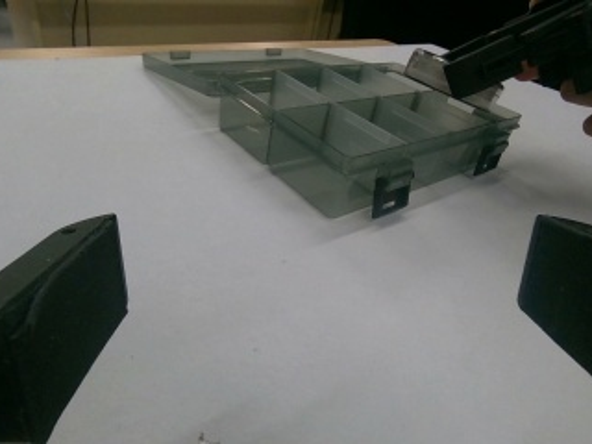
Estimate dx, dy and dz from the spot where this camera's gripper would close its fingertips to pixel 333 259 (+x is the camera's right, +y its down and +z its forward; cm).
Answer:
(1.3, 1.3, 9.0)

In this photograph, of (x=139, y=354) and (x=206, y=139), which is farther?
(x=206, y=139)

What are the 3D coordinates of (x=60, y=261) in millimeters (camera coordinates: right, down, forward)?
(-41, 7, 67)

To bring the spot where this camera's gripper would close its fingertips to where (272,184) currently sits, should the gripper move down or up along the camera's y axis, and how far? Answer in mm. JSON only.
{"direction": "up", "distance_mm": 30}

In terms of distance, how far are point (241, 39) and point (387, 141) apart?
5.398ft

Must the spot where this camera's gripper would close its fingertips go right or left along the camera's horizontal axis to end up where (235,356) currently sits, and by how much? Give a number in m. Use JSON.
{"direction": "left", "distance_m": 0.028}

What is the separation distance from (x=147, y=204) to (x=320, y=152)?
9.7 cm

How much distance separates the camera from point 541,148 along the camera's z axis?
381 mm

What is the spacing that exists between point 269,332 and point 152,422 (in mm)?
54

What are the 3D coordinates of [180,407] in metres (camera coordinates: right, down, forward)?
(-0.038, 0.061, 0.130)

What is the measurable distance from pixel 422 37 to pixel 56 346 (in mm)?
1391

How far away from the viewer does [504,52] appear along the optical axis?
0.24m

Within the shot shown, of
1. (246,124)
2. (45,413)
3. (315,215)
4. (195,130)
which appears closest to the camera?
(45,413)

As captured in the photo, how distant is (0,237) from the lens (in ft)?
0.57

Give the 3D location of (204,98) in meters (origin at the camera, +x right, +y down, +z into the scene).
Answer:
(-0.079, -0.105, 0.339)

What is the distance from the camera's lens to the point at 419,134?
0.28 m

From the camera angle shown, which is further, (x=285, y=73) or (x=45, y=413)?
(x=285, y=73)

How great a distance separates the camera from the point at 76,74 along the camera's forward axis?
33.3cm

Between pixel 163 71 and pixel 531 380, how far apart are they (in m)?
0.33

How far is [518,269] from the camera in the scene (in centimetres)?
22.6

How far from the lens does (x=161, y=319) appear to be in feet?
0.51

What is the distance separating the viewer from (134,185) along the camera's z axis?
0.22 meters

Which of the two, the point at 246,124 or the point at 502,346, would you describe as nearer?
the point at 502,346

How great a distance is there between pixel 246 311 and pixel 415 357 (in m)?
0.07

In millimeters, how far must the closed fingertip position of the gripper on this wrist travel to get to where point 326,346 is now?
64

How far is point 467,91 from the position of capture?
9.71 inches

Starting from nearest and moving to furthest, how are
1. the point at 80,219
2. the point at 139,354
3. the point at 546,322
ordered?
1. the point at 546,322
2. the point at 139,354
3. the point at 80,219
